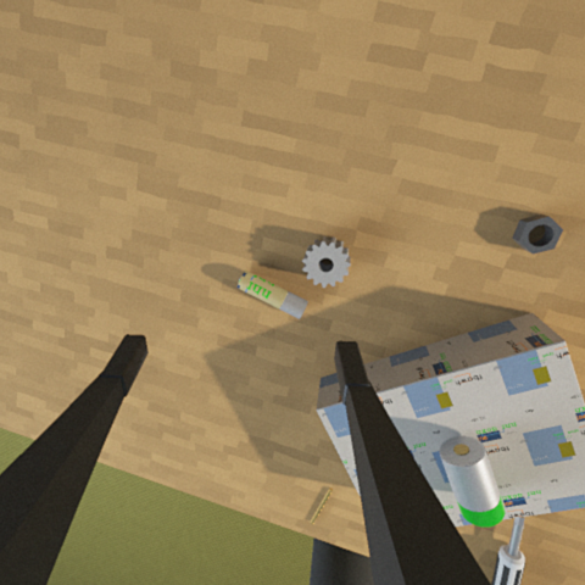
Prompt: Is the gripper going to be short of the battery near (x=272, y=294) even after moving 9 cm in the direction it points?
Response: Yes.

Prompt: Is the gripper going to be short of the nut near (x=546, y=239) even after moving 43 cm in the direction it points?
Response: No.

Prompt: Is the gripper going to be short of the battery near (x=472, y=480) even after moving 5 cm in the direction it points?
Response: Yes.

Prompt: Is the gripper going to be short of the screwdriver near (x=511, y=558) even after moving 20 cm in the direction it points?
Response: No.

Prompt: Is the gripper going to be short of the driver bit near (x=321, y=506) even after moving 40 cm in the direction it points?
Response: No.

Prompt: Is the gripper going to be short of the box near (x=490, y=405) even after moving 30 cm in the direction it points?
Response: No.

